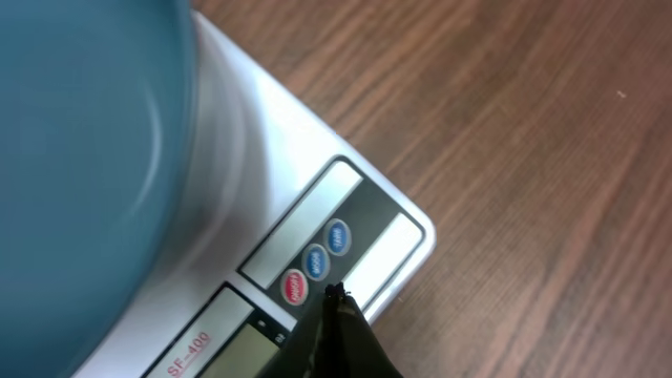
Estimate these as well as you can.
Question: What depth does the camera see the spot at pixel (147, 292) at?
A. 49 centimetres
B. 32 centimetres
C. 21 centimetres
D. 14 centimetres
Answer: D

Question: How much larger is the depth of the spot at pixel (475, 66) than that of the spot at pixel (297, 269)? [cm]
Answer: 3 centimetres

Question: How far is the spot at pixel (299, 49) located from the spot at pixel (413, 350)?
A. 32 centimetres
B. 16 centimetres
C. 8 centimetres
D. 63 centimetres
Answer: B

